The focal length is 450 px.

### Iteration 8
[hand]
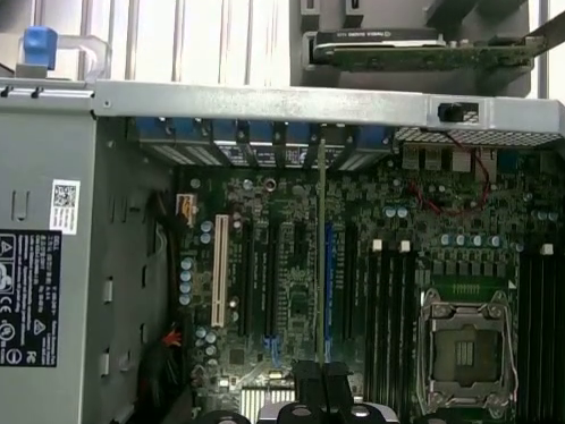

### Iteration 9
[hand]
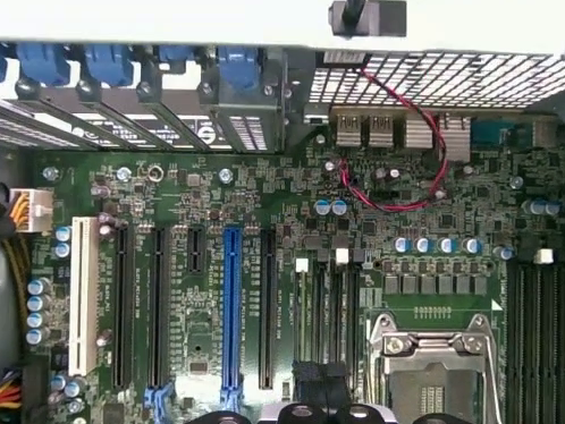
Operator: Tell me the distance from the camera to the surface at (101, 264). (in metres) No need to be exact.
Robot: The camera is 0.26 meters from the surface at (101, 264).
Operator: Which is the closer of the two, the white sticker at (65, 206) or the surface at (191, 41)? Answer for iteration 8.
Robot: The white sticker at (65, 206) is the nearer one.
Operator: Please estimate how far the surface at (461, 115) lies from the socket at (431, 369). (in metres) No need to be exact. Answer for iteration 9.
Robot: That's roughly 0.15 meters.
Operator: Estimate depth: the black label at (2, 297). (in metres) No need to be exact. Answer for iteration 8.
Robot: Looks like 0.21 meters.
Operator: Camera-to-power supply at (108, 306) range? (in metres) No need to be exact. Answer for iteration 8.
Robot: That's 0.24 meters.
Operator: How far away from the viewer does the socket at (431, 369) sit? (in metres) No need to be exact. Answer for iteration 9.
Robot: It's 0.26 meters away.
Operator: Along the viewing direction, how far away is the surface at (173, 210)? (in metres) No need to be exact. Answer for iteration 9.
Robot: That's 0.26 meters.
